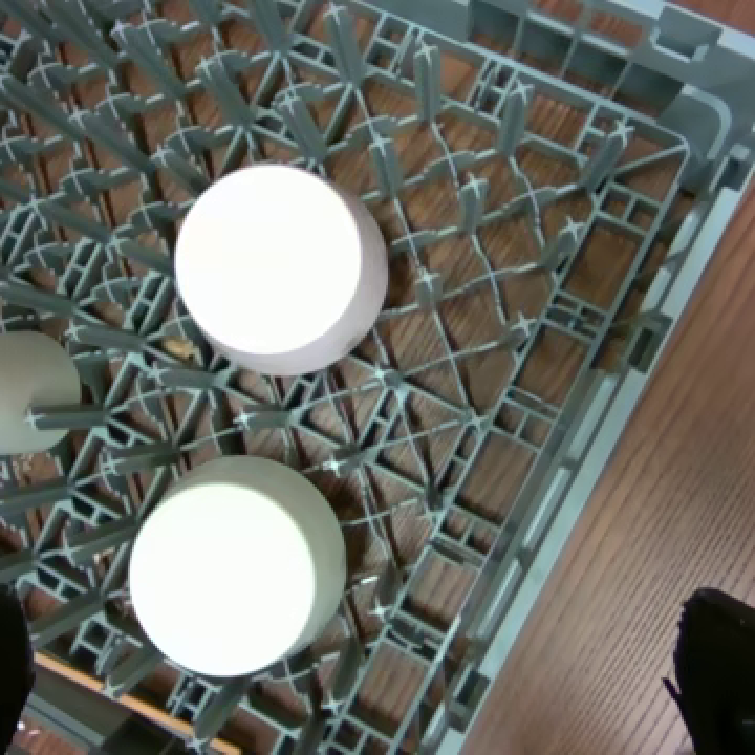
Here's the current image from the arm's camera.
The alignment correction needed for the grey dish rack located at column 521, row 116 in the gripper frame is 9 cm right and 5 cm up.
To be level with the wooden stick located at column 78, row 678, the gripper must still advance 23 cm.
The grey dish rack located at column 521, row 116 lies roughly 33 cm from the fingertips.
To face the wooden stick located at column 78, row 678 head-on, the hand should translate 17 cm left and 27 cm down.
